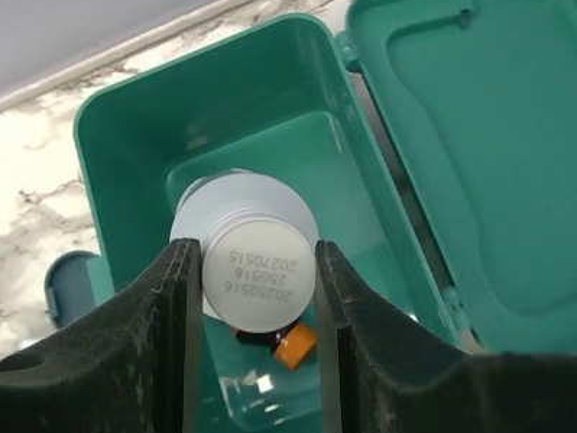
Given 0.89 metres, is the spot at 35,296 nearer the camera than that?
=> yes
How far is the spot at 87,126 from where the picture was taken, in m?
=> 0.328 metres or so.
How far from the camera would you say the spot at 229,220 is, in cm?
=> I'd say 14.3 centimetres.
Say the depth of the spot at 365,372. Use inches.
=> Looks like 2.7 inches.
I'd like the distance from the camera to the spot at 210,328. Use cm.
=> The camera is 40.6 centimetres from the spot at 210,328.
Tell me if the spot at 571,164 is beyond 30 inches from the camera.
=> no
